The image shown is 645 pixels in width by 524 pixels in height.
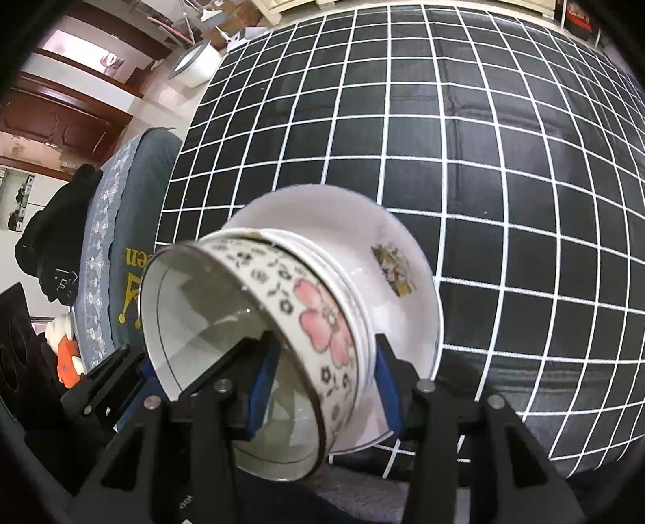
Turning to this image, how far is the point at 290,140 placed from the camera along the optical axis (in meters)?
0.23

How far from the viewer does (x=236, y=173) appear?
0.810 ft

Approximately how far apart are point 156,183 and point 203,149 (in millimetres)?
300

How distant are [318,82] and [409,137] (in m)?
0.13

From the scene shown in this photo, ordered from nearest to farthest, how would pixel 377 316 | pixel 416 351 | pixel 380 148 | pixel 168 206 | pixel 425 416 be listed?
pixel 425 416 < pixel 416 351 < pixel 377 316 < pixel 380 148 < pixel 168 206

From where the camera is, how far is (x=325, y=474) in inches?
6.49

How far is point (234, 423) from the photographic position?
0.205ft

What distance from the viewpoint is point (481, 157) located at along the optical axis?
0.505ft

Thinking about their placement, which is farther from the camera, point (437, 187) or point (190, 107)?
point (190, 107)

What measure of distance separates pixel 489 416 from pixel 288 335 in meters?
0.07

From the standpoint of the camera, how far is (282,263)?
0.09 metres

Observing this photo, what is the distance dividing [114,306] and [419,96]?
2.085ft

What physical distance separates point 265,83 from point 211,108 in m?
0.10

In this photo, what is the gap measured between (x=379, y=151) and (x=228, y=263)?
0.17m

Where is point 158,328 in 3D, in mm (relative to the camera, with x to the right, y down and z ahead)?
(-93, 37, 115)

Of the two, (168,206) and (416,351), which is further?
(168,206)

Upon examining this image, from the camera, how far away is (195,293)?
0.403 ft

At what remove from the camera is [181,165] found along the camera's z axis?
0.977 ft

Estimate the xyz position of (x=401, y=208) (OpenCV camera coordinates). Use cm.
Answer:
(5.9, -4.0, 17.6)

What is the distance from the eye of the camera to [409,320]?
13.4 cm

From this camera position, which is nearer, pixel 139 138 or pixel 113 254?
pixel 113 254

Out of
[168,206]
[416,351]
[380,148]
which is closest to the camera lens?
[416,351]

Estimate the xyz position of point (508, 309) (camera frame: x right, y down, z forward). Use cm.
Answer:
(13.0, 3.1, 13.6)
